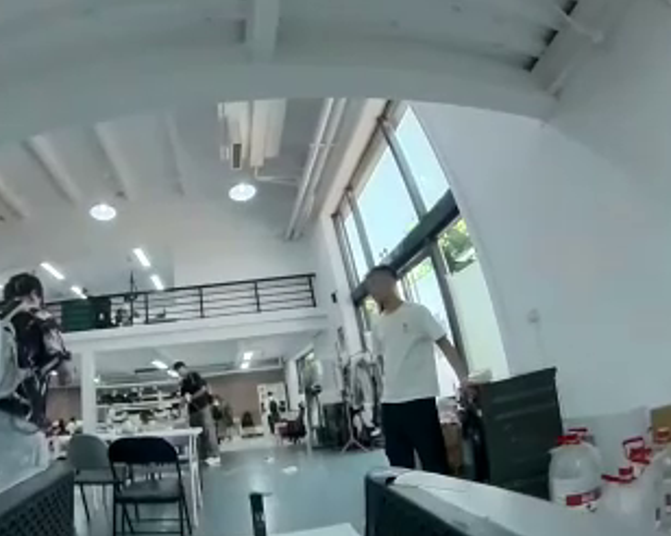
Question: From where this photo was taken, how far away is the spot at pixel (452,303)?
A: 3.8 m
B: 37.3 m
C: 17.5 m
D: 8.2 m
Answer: A

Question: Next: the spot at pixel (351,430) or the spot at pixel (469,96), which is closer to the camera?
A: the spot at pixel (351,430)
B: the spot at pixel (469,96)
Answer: B

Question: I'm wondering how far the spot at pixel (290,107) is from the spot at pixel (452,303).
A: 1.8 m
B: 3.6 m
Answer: B

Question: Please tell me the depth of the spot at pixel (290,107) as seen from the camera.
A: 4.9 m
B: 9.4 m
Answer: A

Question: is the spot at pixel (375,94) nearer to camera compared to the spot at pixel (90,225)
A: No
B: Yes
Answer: B

